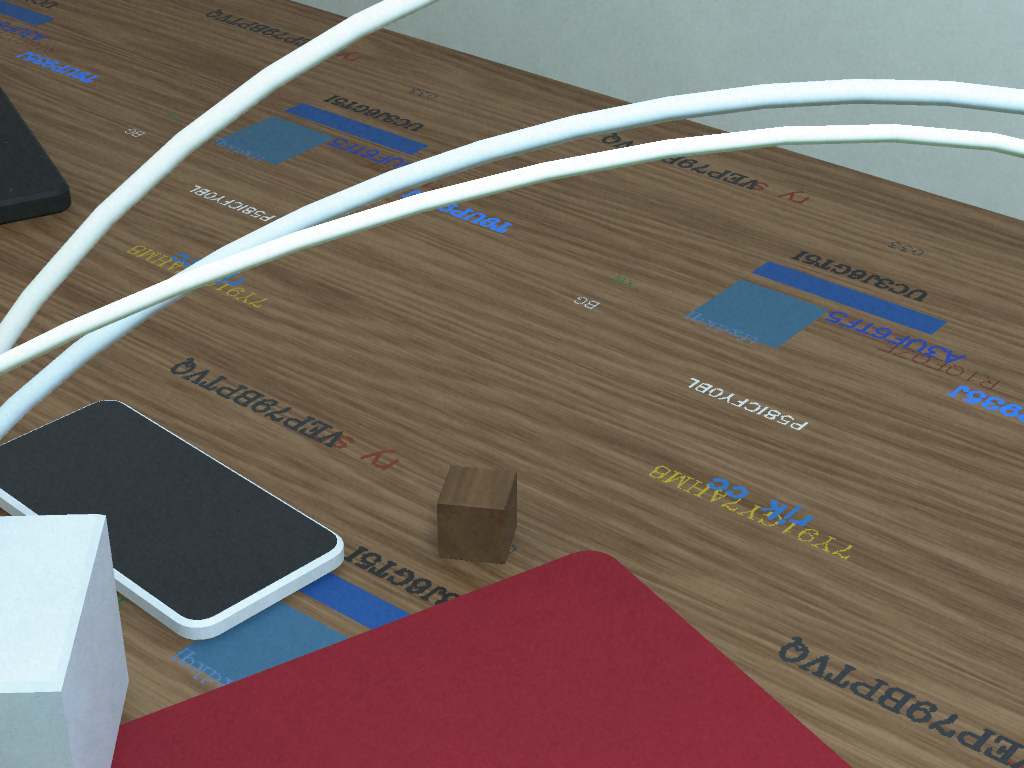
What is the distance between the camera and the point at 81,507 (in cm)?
68.2

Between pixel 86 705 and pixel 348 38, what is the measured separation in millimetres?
199

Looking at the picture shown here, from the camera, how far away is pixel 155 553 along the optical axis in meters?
0.658

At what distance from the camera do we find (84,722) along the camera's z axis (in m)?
0.538

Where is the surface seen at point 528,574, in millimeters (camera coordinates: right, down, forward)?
(6, 65, 659)

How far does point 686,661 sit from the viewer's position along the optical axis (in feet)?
2.031

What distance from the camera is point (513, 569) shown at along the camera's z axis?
0.663 m

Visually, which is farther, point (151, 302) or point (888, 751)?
point (888, 751)

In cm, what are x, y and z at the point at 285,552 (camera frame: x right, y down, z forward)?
(-7.7, 5.7, 65.8)

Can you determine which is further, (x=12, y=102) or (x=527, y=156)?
(x=12, y=102)

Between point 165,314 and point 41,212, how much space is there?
11.7 centimetres

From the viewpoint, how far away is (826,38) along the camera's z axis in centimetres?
91.8

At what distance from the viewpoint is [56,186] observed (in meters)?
0.900

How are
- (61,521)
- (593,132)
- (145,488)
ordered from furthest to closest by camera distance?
(145,488)
(61,521)
(593,132)

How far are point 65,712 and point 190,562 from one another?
5.65 inches

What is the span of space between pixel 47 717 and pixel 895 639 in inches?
10.77

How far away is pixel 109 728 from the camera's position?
57.5 centimetres

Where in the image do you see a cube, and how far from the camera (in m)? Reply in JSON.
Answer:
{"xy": [477, 514], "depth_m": 0.656}
